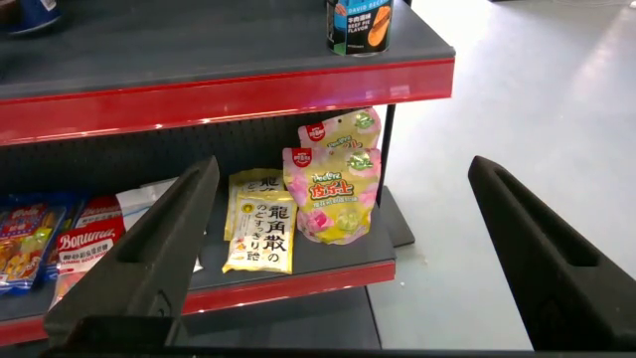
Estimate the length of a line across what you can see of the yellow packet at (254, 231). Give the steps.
Physical size ≈ 12.2 cm
Opposite edges: (233, 230), (293, 235)
Size in pixels = √((293 − 233)² + (235 − 230)²) = 60 px
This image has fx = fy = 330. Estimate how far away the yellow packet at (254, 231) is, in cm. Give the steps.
Depth = focal length × physical size / size in pixels = 330 × 12.2 / 60 = 67.1 cm
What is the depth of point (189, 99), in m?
0.311
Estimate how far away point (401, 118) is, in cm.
176.4
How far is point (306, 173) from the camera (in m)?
0.591
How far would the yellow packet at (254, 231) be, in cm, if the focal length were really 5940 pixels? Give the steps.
Depth = focal length × physical size / size in pixels = 5940 × 12.2 / 60 = 1207.8 cm
